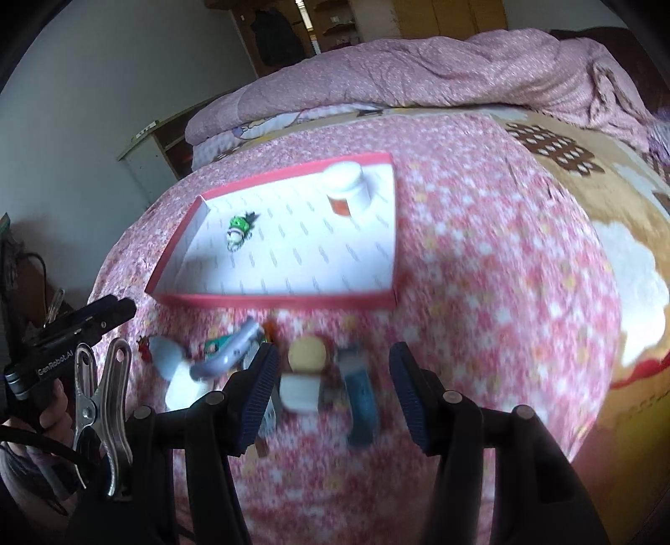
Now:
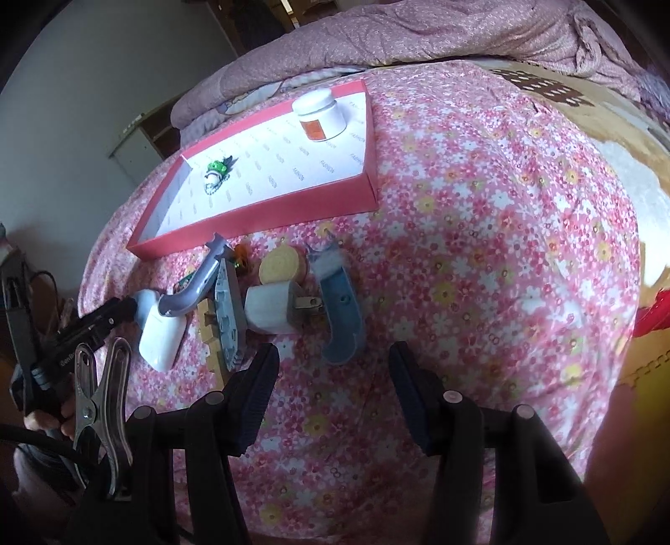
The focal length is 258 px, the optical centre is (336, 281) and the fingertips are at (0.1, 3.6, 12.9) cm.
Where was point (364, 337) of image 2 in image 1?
[378, 427]
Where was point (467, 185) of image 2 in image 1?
[476, 296]
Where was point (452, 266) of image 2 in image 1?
[452, 371]
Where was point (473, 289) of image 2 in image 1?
[467, 392]
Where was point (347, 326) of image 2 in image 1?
[365, 417]
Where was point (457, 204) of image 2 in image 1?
[465, 315]
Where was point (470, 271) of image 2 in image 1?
[466, 376]
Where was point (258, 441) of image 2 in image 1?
[285, 491]
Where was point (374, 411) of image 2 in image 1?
[380, 478]
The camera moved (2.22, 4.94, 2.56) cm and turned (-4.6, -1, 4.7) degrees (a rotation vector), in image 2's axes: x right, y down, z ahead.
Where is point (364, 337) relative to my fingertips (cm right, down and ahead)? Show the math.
Same point in image 1: (378, 427)
Lens distortion: too large to triangulate
Depth by eye ≈ 12.2 cm
Right of the camera = (x - centre x) * depth / focal length = (364 - 336) * 12.2 / 258 = 1.3 cm
Down from the camera = (y - centre y) * depth / focal length = (337 - 281) * 12.2 / 258 = 2.6 cm
From the fingertips = (right, down, depth) - fingertips = (1.3, 2.6, 12.2) - (0.1, 3.6, 12.9) = (1.2, -1.0, -0.7) cm
Is that point where the fingertips would close? maybe
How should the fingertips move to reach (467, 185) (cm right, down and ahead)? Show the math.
Same point in image 1: (476, 296)
Lens distortion: too large to triangulate
Depth by eye ≈ 14.0 cm
Right of the camera ≈ 8.3 cm
Down from the camera ≈ -6.1 cm
From the fingertips = (right, down, depth) - fingertips = (8.3, -6.1, 14.0) - (0.1, 3.6, 12.9) = (8.2, -9.7, 1.1) cm
Is that point where the fingertips would close? no
